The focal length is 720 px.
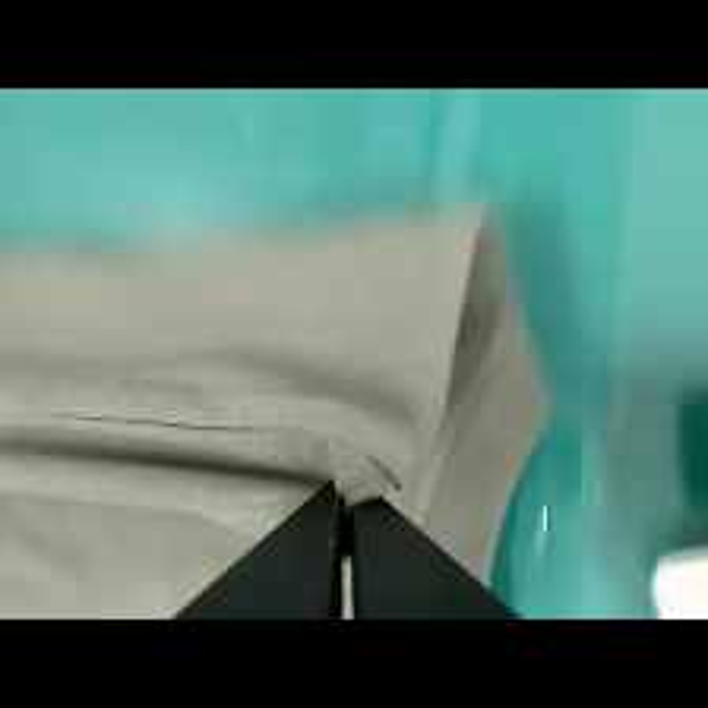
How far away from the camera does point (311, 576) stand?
0.117 metres

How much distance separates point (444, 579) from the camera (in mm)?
116

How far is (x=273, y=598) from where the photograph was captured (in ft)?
0.357

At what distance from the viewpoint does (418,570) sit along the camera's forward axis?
0.394ft

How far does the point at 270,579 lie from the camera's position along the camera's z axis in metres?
0.116

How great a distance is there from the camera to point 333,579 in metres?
0.123

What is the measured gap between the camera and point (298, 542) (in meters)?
0.131

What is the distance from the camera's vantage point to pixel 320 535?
134 millimetres
